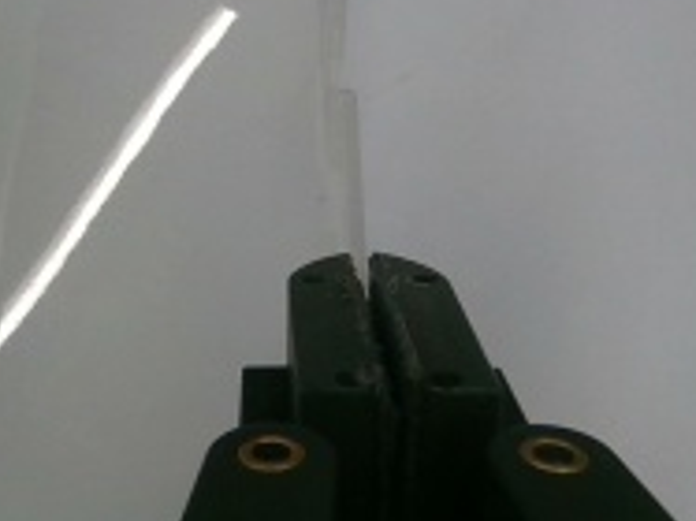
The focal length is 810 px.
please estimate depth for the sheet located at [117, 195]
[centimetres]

21.9 cm

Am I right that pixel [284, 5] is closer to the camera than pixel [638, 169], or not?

Nope

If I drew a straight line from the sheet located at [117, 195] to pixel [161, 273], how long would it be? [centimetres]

3.0 cm

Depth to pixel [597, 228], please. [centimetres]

19.2 cm

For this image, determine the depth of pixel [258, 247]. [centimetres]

20.5 cm

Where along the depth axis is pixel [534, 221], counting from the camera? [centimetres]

19.5 cm

